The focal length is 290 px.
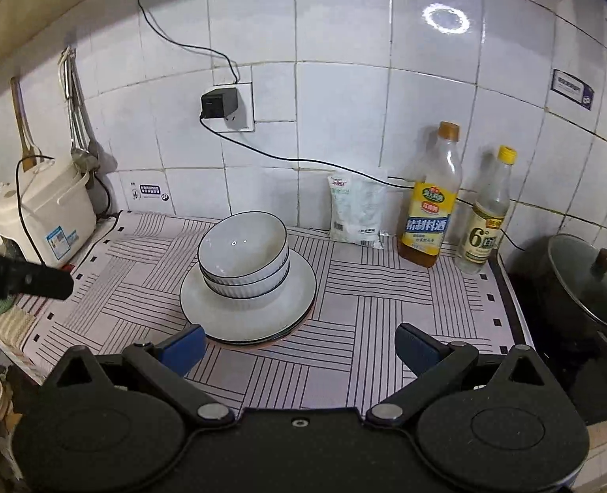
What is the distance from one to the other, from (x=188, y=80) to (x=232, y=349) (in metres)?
0.465

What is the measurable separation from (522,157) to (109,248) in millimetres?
874

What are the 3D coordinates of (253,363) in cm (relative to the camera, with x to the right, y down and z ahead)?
(-6.7, 15.7, 37.1)

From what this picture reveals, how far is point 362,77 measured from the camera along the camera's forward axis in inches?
16.16

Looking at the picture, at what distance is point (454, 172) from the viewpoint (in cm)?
41.0

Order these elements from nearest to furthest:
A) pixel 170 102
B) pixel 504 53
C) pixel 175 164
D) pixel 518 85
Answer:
pixel 504 53 < pixel 518 85 < pixel 170 102 < pixel 175 164

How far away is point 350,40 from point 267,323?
1.437 ft

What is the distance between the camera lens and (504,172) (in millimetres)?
387

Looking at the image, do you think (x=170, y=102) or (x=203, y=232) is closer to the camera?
(x=170, y=102)

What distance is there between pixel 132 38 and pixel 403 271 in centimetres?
69.4

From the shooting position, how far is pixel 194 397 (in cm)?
5.9

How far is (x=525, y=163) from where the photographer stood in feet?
1.400

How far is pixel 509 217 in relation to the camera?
1.652ft

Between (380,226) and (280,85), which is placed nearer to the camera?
(280,85)

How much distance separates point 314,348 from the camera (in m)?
0.391

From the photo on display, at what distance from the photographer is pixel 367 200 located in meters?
0.504

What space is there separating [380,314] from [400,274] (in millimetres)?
104

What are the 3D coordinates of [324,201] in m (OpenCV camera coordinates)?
(0.040, -0.088, 0.574)

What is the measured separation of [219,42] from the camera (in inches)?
15.71

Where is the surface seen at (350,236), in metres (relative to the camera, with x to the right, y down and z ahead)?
(0.087, -0.019, 0.538)

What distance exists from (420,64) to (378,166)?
0.203 metres

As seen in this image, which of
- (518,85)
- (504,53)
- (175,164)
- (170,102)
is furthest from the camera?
(175,164)
